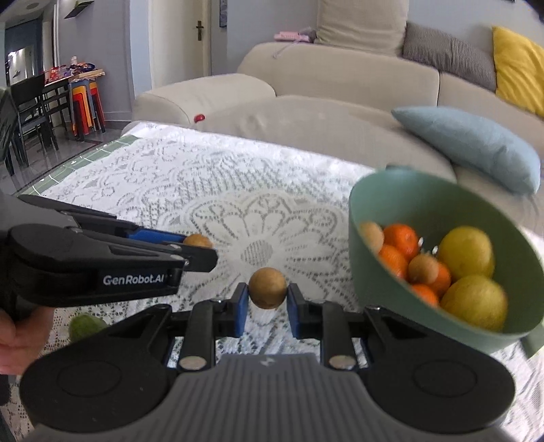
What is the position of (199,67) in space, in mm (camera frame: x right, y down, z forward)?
(-794, -1876, 2459)

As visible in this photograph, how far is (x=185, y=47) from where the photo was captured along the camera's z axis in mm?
2127

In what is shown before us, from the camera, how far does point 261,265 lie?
23.7 centimetres

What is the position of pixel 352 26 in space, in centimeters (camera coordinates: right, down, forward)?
(39.6, -95.5, 87.1)

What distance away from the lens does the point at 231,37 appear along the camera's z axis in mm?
1270

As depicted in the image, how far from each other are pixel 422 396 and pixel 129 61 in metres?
2.525

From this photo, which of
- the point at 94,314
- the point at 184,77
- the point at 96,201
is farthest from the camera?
the point at 184,77

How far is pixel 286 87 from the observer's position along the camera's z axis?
109.0cm

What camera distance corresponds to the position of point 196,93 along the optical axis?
77.6 centimetres

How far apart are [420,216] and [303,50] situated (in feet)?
3.726

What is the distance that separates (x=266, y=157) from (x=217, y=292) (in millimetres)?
293

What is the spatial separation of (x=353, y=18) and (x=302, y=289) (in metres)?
1.275

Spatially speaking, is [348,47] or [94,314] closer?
[94,314]

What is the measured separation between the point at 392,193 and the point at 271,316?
0.166 metres

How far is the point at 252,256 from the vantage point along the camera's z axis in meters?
0.246

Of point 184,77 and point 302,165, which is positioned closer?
point 302,165

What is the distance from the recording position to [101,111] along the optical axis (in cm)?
201.7

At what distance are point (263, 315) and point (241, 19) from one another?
5.486ft

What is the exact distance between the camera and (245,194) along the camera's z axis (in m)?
0.337

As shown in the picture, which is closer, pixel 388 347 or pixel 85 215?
pixel 388 347

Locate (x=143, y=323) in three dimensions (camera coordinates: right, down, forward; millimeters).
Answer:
(-43, 33, 76)

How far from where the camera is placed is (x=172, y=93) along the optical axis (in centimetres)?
74.4

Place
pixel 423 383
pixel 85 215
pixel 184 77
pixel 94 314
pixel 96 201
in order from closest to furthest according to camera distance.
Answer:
pixel 423 383 < pixel 85 215 < pixel 94 314 < pixel 96 201 < pixel 184 77
